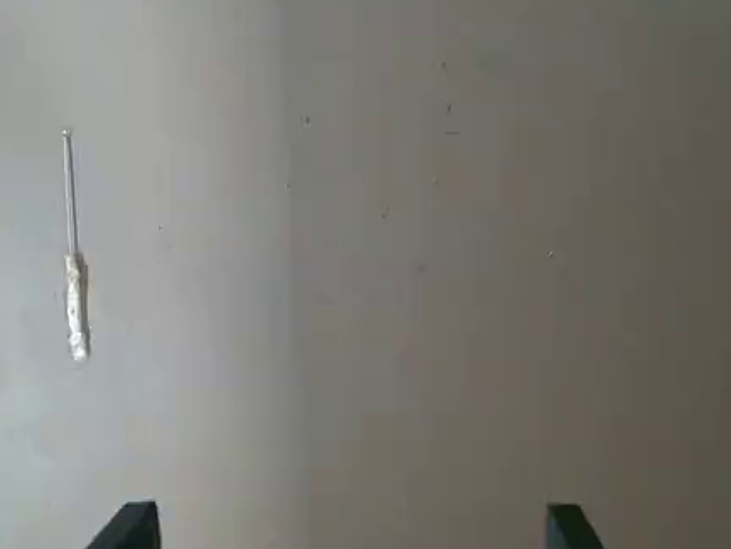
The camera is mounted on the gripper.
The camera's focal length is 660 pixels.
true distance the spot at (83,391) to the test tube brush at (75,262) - 0.113 metres
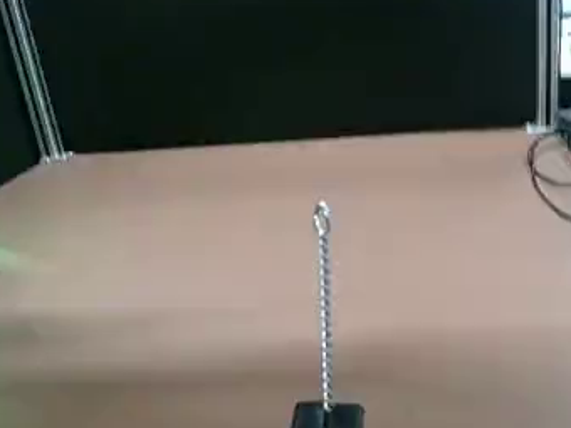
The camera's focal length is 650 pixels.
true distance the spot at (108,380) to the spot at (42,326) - 0.174 metres
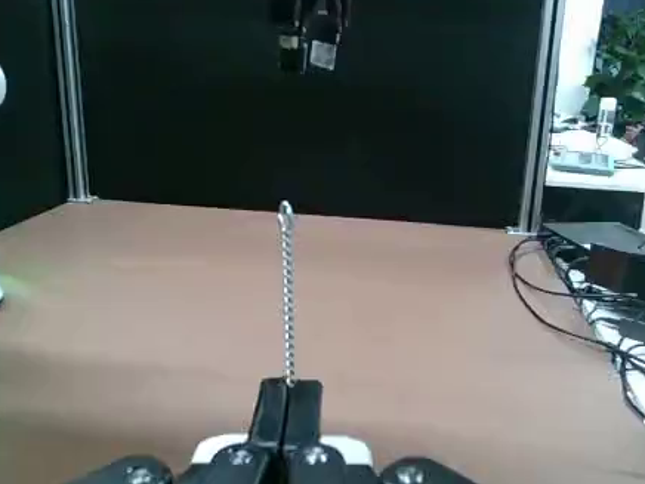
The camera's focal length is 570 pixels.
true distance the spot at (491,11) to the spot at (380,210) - 0.510 metres
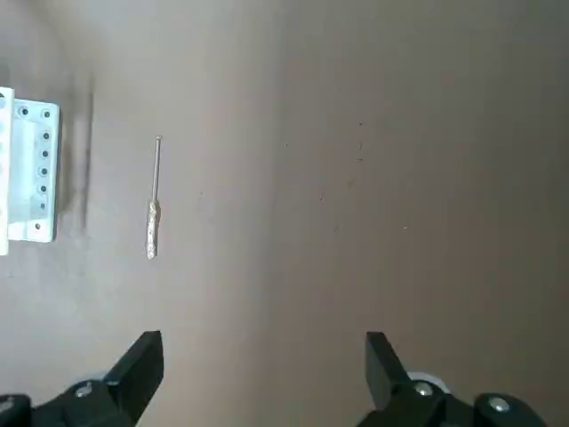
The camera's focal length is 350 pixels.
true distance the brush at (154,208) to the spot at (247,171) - 0.162 metres
